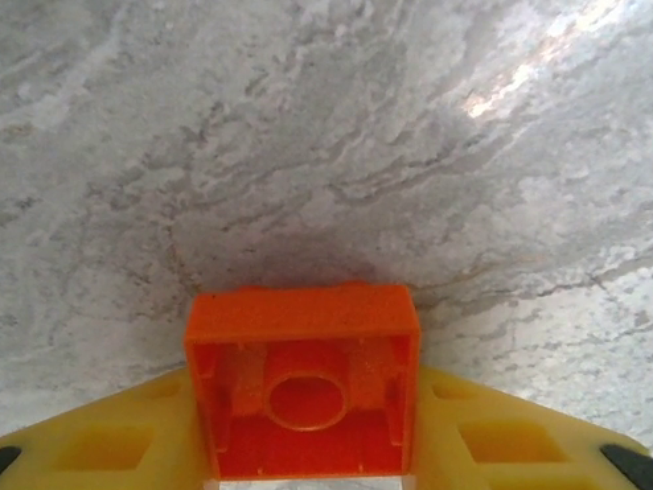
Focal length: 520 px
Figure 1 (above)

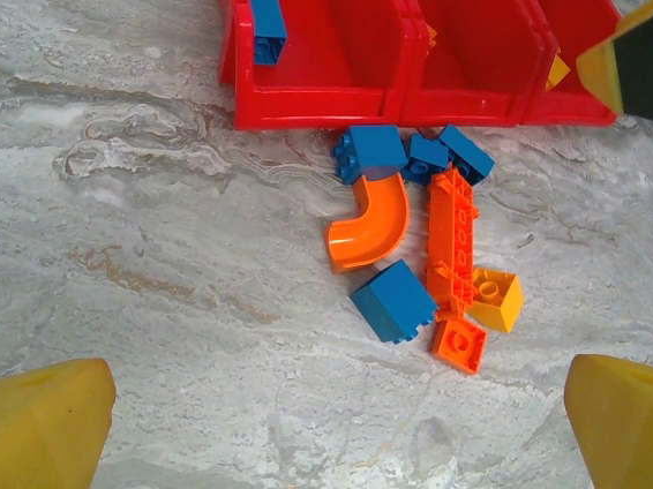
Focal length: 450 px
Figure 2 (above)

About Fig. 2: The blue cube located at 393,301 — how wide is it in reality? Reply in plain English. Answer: Around 4.3 cm across.
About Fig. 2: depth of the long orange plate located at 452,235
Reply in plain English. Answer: The camera is 30.8 cm from the long orange plate located at 452,235.
